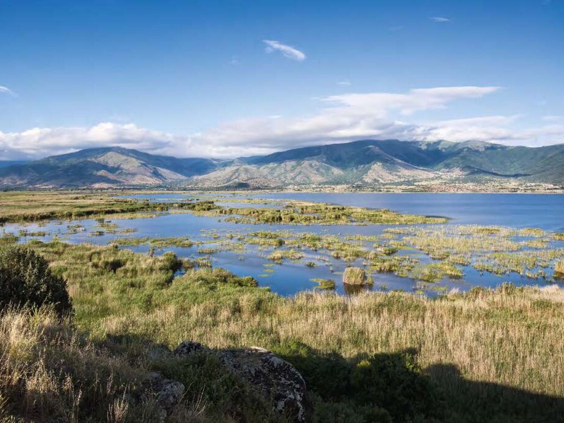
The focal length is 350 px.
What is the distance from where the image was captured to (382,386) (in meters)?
8.70

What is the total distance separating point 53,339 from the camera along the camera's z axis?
22.4 ft

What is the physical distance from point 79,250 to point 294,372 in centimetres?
3499

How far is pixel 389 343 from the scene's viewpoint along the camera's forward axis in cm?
1336

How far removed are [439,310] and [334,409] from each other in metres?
13.2

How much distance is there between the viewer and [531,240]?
5275cm

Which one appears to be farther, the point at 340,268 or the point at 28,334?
the point at 340,268

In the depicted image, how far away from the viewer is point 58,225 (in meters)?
65.9

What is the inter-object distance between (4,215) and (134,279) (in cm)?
6691

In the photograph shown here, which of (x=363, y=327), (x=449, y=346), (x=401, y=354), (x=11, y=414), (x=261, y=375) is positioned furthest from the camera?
(x=363, y=327)

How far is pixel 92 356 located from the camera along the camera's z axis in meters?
6.33

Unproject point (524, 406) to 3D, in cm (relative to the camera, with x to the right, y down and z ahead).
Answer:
(629, 507, 927)

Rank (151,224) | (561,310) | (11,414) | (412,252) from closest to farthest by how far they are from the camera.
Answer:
1. (11,414)
2. (561,310)
3. (412,252)
4. (151,224)

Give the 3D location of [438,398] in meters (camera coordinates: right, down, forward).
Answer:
(3.83, 4.58, 8.65)

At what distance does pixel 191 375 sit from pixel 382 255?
36849 millimetres

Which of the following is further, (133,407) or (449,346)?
(449,346)

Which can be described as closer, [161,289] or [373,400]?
[373,400]

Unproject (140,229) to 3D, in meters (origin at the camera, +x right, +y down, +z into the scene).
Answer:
(-25.75, 3.41, 62.18)

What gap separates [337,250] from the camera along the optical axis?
143 ft

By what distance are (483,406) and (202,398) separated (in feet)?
25.0

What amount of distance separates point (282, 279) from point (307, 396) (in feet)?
77.2

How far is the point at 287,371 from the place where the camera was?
7.71m

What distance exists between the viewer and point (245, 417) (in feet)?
20.3
